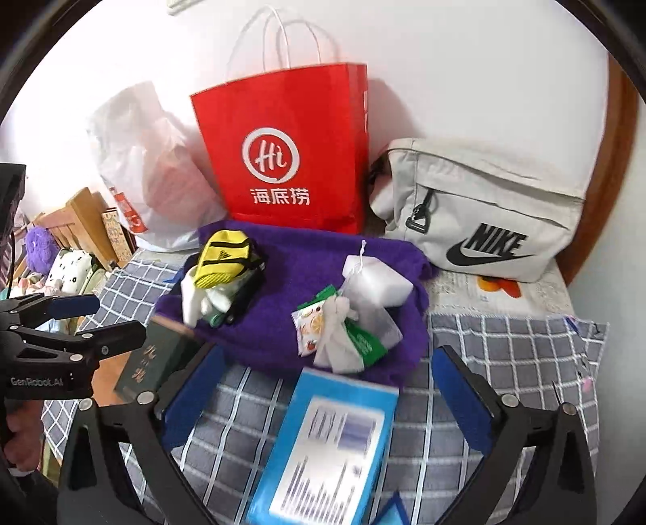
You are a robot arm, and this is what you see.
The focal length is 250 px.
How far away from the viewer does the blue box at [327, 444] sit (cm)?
approximately 16.4 cm
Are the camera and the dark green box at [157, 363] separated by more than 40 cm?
no
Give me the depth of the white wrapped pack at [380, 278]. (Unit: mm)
approximately 276 mm
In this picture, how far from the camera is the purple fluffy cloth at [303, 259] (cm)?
approximately 37.6 cm
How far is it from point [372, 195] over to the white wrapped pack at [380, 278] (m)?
approximately 0.146 m
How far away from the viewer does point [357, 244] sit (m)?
approximately 0.357 m
